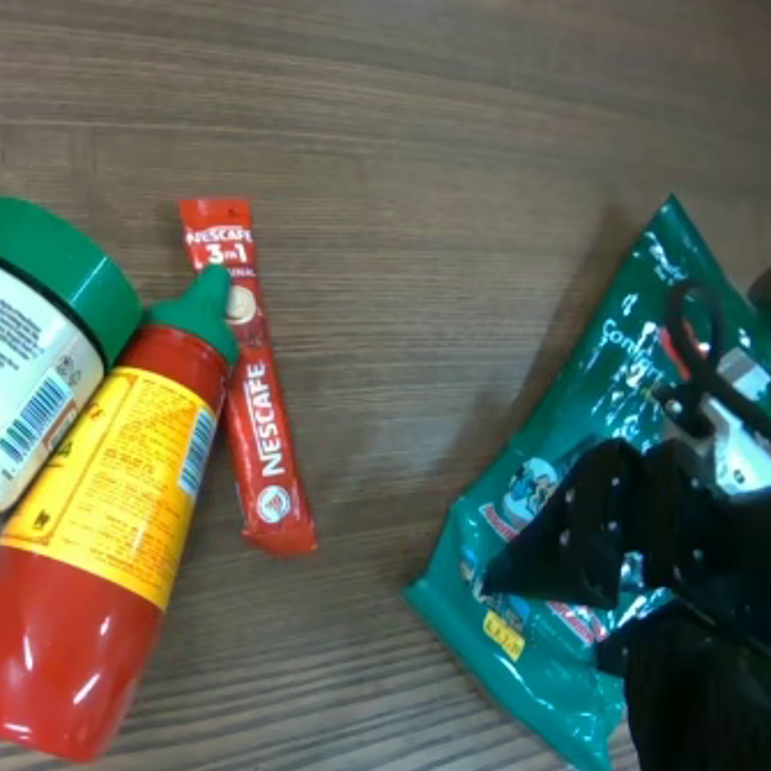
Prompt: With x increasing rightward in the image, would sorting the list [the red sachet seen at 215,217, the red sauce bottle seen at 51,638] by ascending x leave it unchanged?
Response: No

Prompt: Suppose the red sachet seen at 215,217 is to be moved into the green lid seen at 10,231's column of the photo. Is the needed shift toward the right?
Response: No

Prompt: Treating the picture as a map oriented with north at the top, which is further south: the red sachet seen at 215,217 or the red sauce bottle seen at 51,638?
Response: The red sauce bottle

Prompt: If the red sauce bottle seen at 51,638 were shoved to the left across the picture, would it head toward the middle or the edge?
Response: The edge

